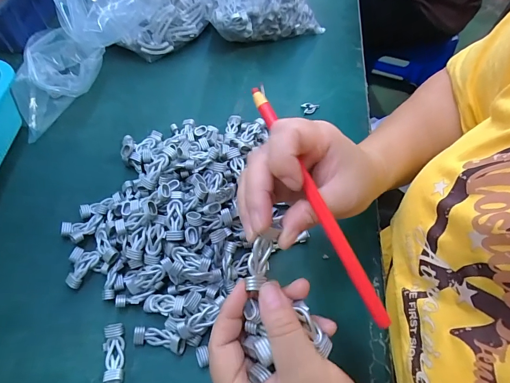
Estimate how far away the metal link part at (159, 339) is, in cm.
27.1
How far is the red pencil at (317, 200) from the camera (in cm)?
20.4
